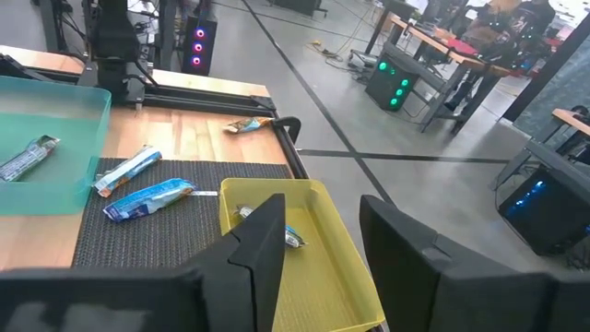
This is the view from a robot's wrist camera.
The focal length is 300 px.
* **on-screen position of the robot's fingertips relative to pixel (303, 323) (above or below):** above
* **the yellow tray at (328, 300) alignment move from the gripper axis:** 3.9 cm right / 28.6 cm down
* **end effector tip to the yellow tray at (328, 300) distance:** 37.7 cm
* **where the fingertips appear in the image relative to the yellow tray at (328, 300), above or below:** above
